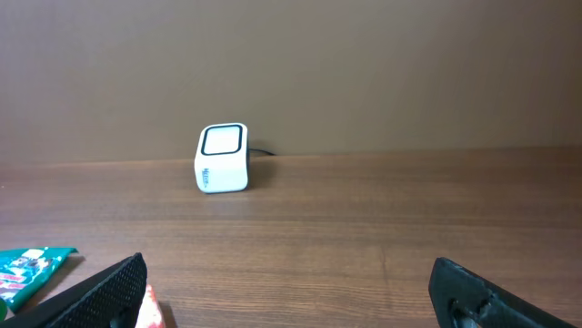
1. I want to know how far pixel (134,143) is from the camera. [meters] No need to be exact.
Pixel (134,143) sits about 0.67 meters away.
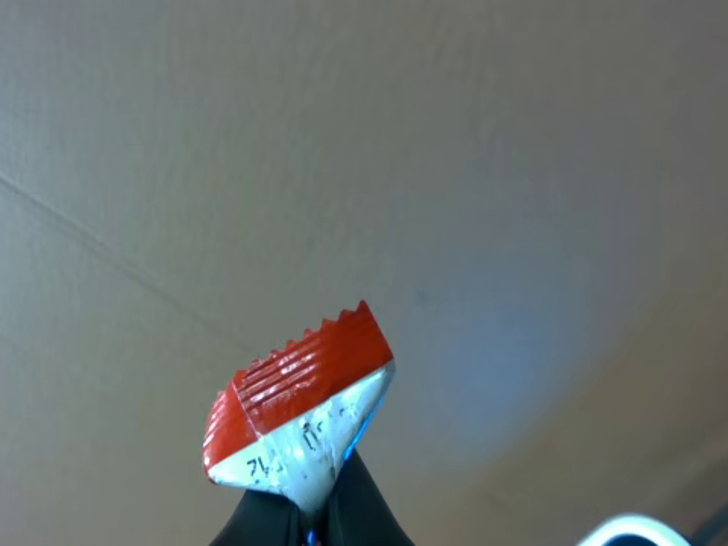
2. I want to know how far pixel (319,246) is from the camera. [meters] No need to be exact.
Pixel (319,246) sits about 0.23 meters away.
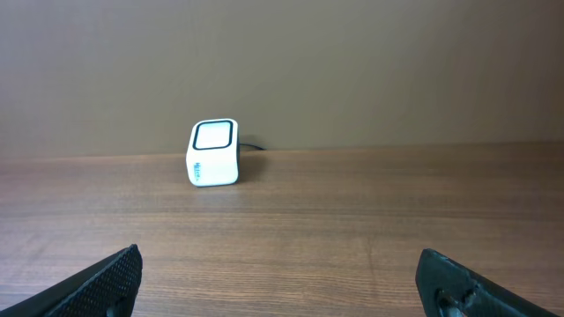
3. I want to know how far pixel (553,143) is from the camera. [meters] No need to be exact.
Pixel (553,143) sits about 0.57 meters away.
